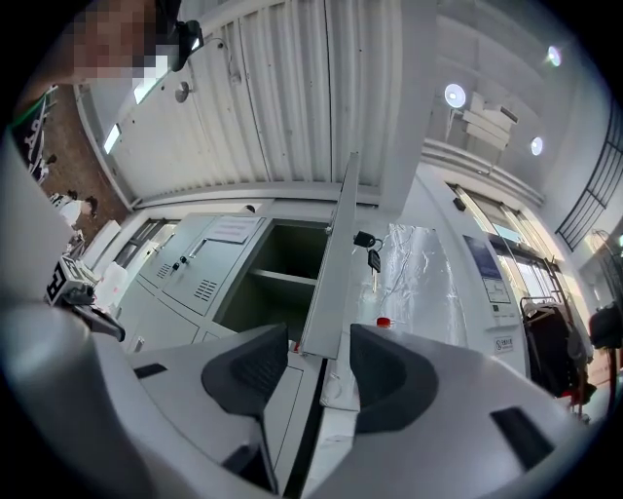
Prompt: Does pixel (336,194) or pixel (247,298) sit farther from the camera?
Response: pixel (336,194)

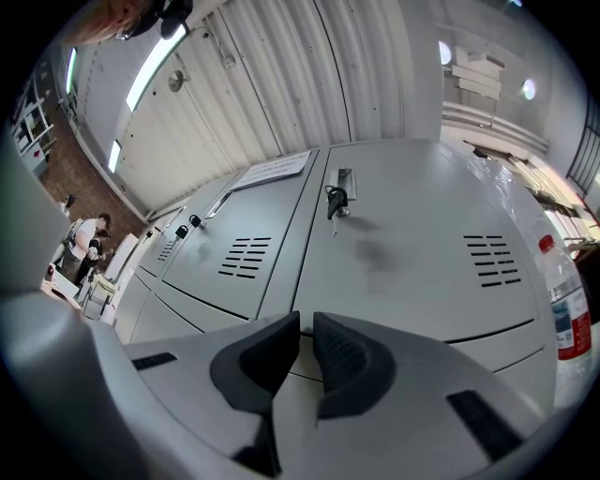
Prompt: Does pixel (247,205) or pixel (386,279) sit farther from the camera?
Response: pixel (247,205)

